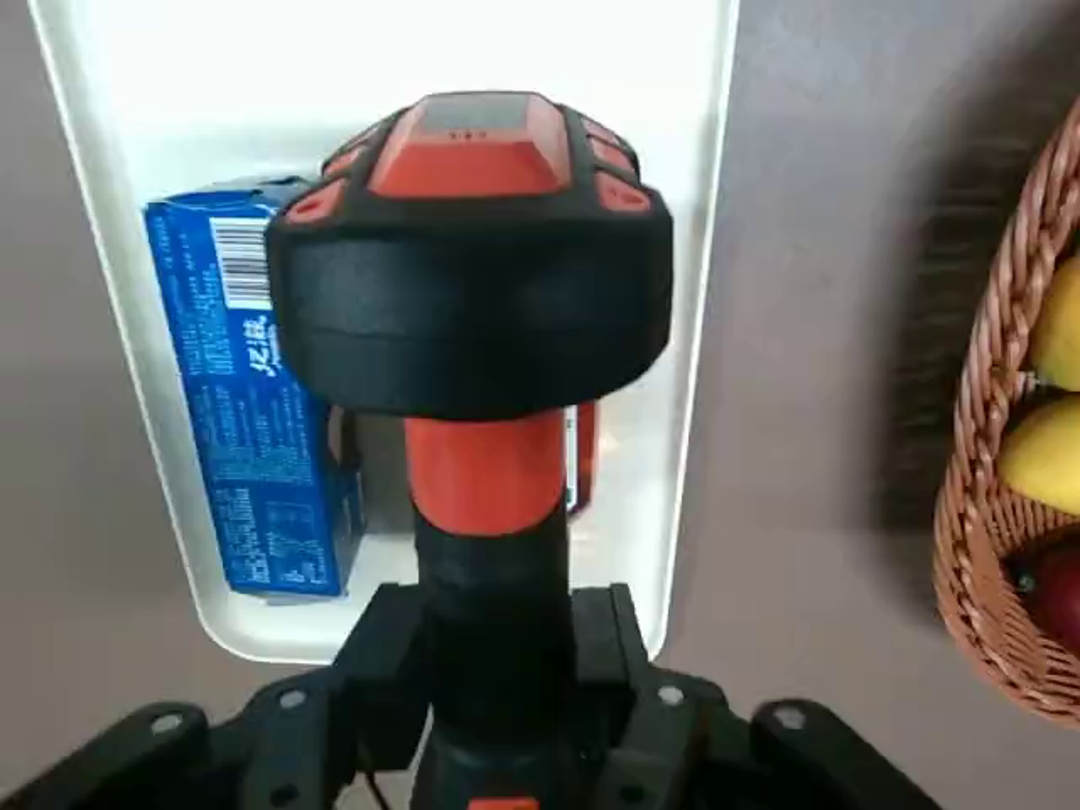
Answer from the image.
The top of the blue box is 6 centimeters above the table.
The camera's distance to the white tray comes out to 26 centimeters.
